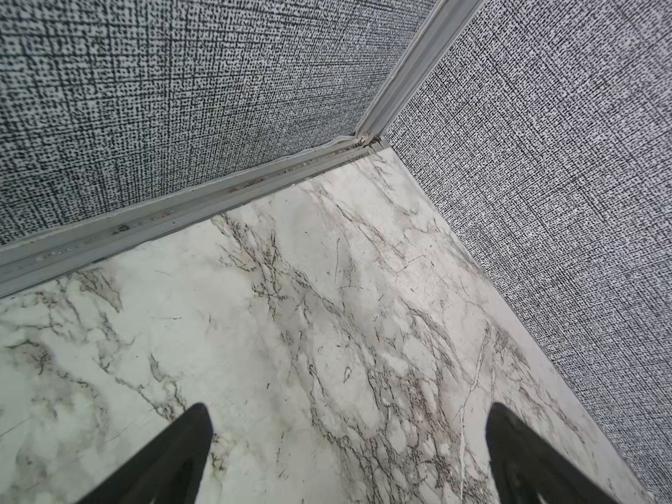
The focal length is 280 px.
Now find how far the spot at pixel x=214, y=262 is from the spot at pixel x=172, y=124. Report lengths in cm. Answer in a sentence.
The segment joining the spot at pixel x=172, y=124 and the spot at pixel x=214, y=262 has a length of 12.5 centimetres.
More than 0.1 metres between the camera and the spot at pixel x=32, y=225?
yes
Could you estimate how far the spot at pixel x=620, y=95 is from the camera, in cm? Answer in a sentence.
The spot at pixel x=620, y=95 sits 34.8 centimetres from the camera.
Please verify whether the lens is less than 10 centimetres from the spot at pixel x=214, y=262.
no
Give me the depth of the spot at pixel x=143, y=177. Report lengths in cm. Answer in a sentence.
The range from the camera to the spot at pixel x=143, y=177 is 29.0 centimetres.
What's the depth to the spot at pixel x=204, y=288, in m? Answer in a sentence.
The spot at pixel x=204, y=288 lies at roughly 0.257 metres from the camera.
